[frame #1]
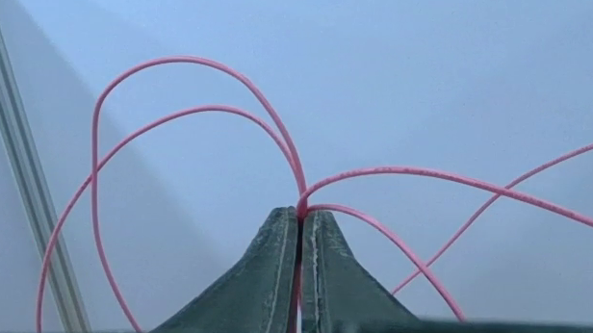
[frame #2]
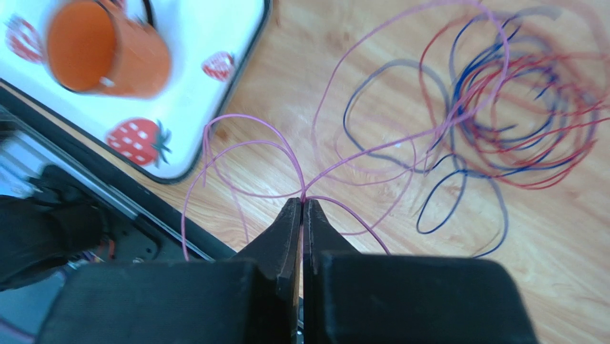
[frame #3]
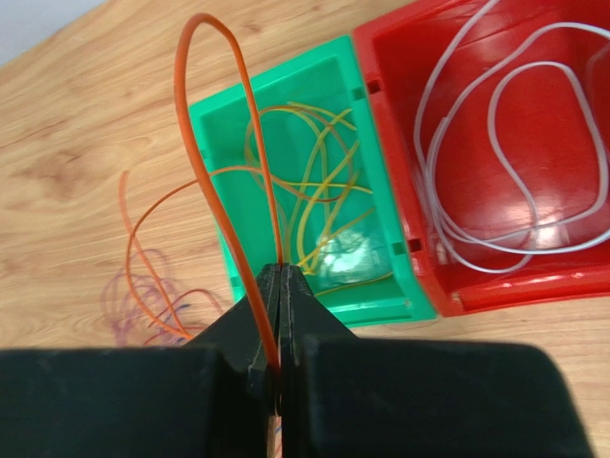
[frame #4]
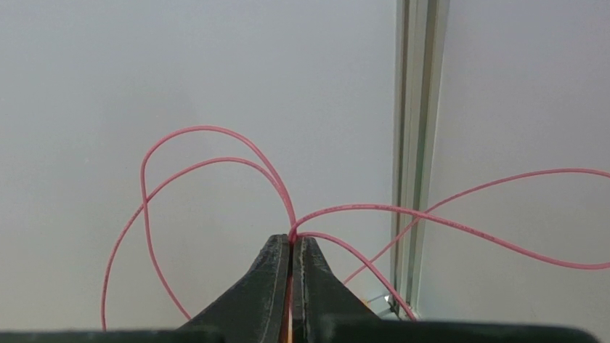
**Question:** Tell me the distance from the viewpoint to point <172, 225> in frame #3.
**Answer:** 39.3 cm

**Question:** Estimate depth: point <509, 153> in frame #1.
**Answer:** 67.9 cm

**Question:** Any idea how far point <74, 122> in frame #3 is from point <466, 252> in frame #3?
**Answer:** 41.3 cm

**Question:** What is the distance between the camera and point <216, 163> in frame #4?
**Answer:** 41.7 cm

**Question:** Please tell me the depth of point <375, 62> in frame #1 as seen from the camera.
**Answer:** 69.9 cm

